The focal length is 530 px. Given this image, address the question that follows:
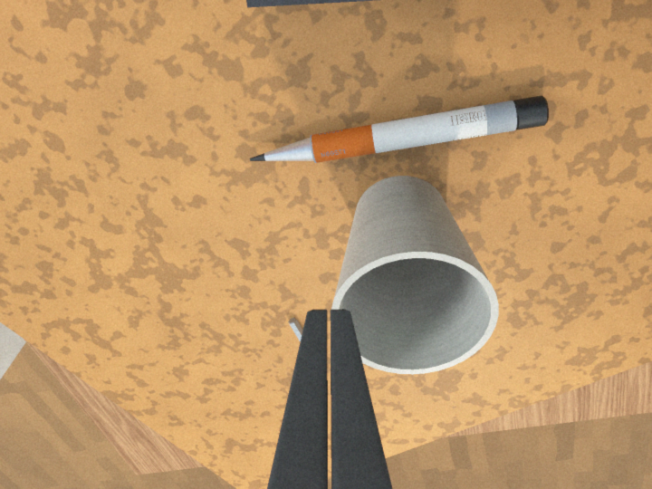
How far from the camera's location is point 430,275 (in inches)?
10.74

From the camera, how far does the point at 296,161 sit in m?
0.269

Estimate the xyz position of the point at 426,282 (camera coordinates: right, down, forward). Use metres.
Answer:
(0.052, 0.020, 0.271)

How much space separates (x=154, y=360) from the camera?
360 millimetres

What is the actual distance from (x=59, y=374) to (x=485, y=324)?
0.304 metres

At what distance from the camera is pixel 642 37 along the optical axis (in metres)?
0.228

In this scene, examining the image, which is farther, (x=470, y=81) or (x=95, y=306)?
(x=95, y=306)

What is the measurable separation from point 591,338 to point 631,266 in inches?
2.24

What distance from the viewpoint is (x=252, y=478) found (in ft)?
1.441

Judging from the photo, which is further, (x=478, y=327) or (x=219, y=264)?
(x=219, y=264)

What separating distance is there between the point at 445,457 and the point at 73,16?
1947 mm

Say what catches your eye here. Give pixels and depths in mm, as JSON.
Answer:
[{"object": "marker", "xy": [415, 131], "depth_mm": 243}, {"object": "cup", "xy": [413, 292], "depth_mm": 270}]

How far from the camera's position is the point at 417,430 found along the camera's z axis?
0.392 meters

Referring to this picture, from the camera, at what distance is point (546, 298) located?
31.4 centimetres

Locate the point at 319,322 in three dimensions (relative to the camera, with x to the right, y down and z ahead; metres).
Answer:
(-0.002, 0.018, 0.121)

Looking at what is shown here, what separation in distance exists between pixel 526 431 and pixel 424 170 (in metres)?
1.773

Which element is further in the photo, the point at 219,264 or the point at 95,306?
the point at 95,306

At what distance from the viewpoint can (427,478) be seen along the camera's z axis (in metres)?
1.976
